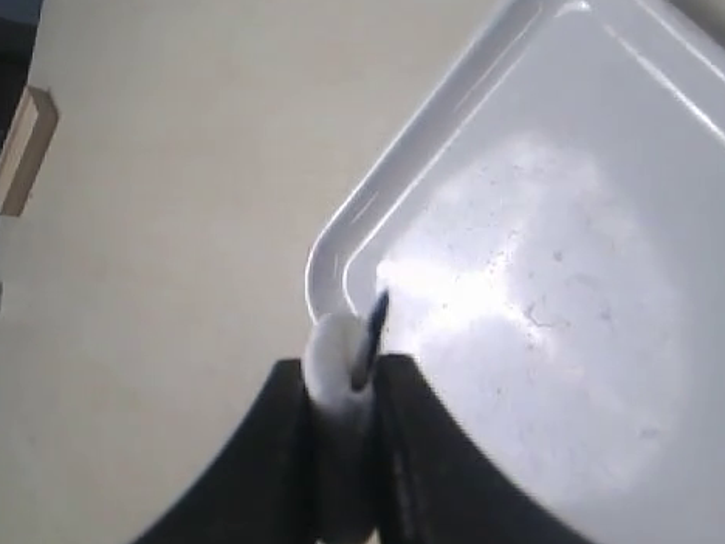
[request] Estimate depth: the point at 446,92.
[reply] 299 mm
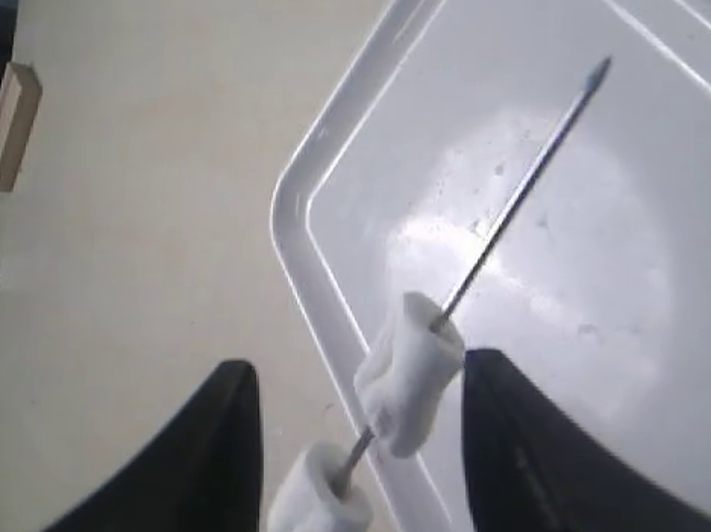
[request] Estimate depth: the point at 558,206.
[reply] 233 mm
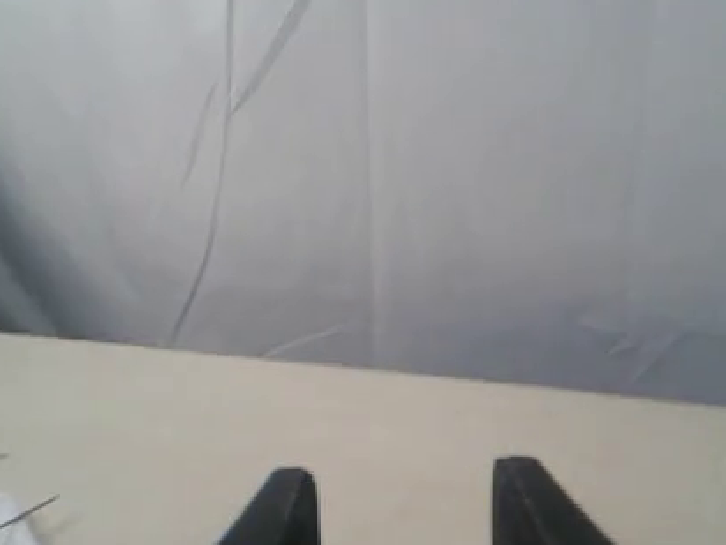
[request] Estimate depth: the point at 395,46.
[reply] 761 mm
